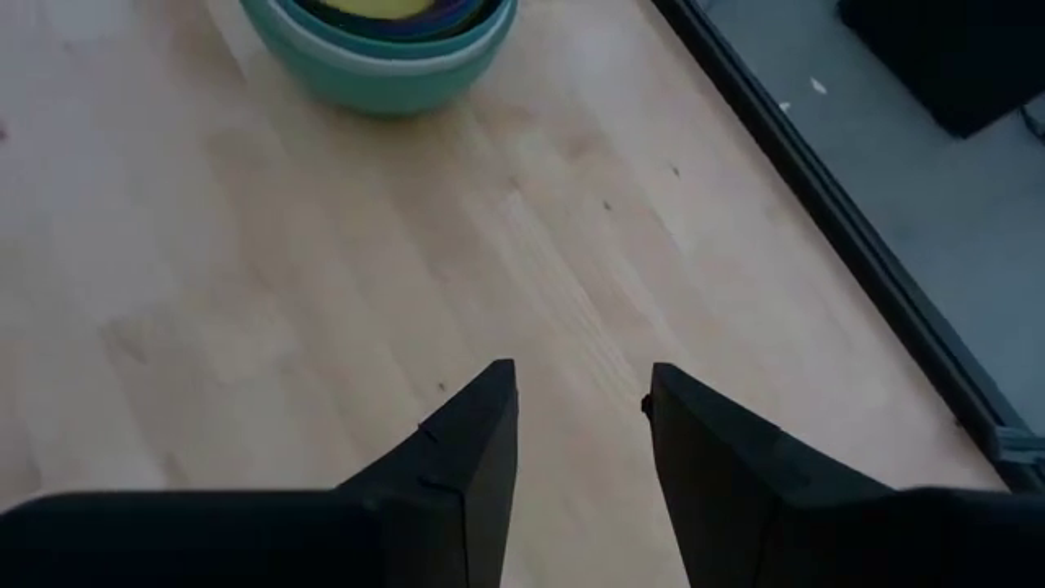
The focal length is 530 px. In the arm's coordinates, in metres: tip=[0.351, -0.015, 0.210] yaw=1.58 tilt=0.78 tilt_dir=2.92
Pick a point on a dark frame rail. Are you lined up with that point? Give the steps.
Dark frame rail: pixel (849, 213)
Spot straight below the gripper: (462, 471)
Gap right in the image: about 0.304 m
Gap up in the image: about 0.204 m
Image right, in the arm's axes = (cos(yaw), sin(yaw)) = (cos(1.58), sin(1.58)) = (-0.009, 1.000)
Image up, in the arm's axes = (-sin(yaw), cos(yaw)) = (-1.000, -0.009)
Move = gap right * image right + gap up * image up = 0.304 * (-0.009, 1.000) + 0.204 * (-1.000, -0.009) = (-0.207, 0.302) m
Goal = tip + move = (0.351, -0.015) + (-0.207, 0.302) = (0.144, 0.287) m
Distance to move = sqrt((-0.207)^2 + 0.302^2) = 0.366 m
Lined up (within 0.02 m)? 0.366 >= 0.02, so no
